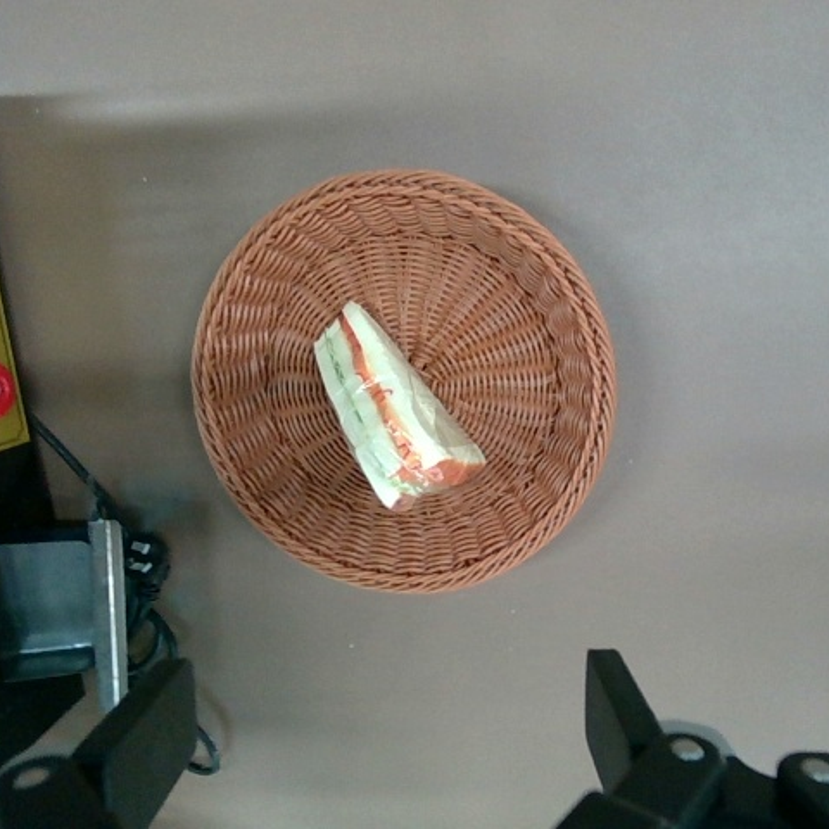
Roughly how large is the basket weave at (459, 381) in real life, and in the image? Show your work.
True size: about 28.9 cm
Edges: (194, 381), (613, 381)
Apparent size = 613 - 194 = 419 px
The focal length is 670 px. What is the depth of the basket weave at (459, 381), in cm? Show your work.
Distance from the camera = focal length * true size / apparent size = 670 * 28.9 / 419 = 46.2 cm
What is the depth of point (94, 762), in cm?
10.7
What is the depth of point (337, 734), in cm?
58.4
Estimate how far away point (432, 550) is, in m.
0.501
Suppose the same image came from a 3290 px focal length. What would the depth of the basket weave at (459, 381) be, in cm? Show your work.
Distance from the camera = focal length * true size / apparent size = 3290 * 28.9 / 419 = 226.9 cm
